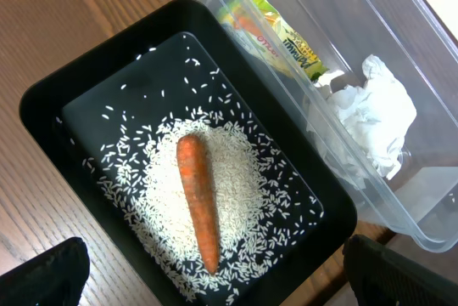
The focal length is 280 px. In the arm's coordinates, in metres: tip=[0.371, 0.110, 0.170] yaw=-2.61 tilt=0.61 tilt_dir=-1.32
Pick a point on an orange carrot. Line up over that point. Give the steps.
Orange carrot: pixel (198, 200)
Going straight down, the gripper lands at: (177, 211)
Gap right in the picture ≈ 0.017 m
Gap up in the picture ≈ 0.012 m
Picture right, in the arm's axes = (cos(yaw), sin(yaw)) = (cos(-2.61), sin(-2.61)) = (-0.862, -0.507)
Picture up, in the arm's axes = (-sin(yaw), cos(yaw)) = (0.507, -0.862)
Move = gap right × picture right + gap up × picture up = 0.017 × (-0.862, -0.507) + 0.012 × (0.507, -0.862) = (-0.009, -0.019) m
New position = tip + move = (0.371, 0.110) + (-0.009, -0.019) = (0.362, 0.091) m
Distance to move = √((-0.009)² + (-0.019)²) = 0.021 m
Lined up before moving (within 0.02 m)? 0.021 ≥ 0.02, so no
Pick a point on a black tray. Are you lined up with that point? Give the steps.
Black tray: pixel (41, 110)
Going straight down, the gripper lands at: (177, 211)
Gap right in the picture ≈ -0.122 m
Gap up in the picture ≈ 0.088 m
Picture right, in the arm's axes = (cos(yaw), sin(yaw)) = (cos(-2.61), sin(-2.61)) = (-0.862, -0.507)
Picture up, in the arm's axes = (-sin(yaw), cos(yaw)) = (0.507, -0.862)
Move = gap right × picture right + gap up × picture up = -0.122 × (-0.862, -0.507) + 0.088 × (0.507, -0.862) = (0.150, -0.014) m
New position = tip + move = (0.371, 0.110) + (0.150, -0.014) = (0.521, 0.096) m
Distance to move = √(0.150² + (-0.014)²) = 0.151 m
Lined up (within 0.02 m)? 0.151 ≥ 0.02, so no
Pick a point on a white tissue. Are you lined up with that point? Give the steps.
White tissue: pixel (373, 115)
Going straight down, the gripper lands at: (177, 211)
Gap right in the picture ≈ 0.194 m
Gap up in the picture ≈ 0.098 m
Picture right, in the arm's axes = (cos(yaw), sin(yaw)) = (cos(-2.61), sin(-2.61)) = (-0.862, -0.507)
Picture up, in the arm's axes = (-sin(yaw), cos(yaw)) = (0.507, -0.862)
Move = gap right × picture right + gap up × picture up = 0.194 × (-0.862, -0.507) + 0.098 × (0.507, -0.862) = (-0.118, -0.183) m
New position = tip + move = (0.371, 0.110) + (-0.118, -0.183) = (0.253, -0.073) m
Distance to move = √((-0.118)² + (-0.183)²) = 0.218 m
Lined up (within 0.02 m)? 0.218 ≥ 0.02, so no
